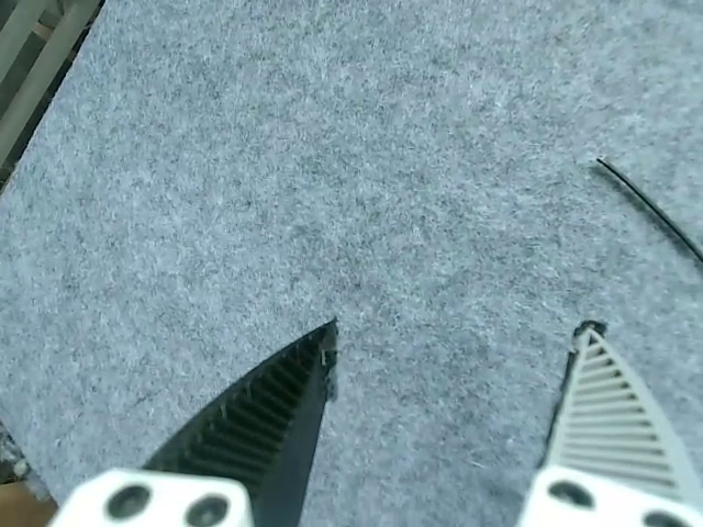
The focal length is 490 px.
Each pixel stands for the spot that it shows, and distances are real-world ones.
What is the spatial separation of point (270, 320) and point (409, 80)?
106 mm

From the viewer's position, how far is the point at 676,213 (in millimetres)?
146

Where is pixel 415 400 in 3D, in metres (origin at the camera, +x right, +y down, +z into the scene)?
(0.022, 0.047, 0.170)

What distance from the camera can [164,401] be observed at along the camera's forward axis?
21.4 centimetres

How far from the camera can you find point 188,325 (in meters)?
0.214

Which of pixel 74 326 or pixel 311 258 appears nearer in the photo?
pixel 311 258

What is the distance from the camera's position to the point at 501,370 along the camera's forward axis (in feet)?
0.524

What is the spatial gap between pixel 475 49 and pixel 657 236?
8.8 centimetres

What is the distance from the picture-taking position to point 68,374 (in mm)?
239

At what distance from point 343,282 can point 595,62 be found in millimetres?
112

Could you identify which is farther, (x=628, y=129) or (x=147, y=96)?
(x=147, y=96)

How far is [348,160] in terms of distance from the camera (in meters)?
0.192

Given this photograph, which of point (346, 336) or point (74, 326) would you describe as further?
point (74, 326)

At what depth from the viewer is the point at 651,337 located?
0.473 ft

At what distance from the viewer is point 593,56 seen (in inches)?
6.32

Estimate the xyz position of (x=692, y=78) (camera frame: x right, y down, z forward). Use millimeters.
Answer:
(102, -55, 148)
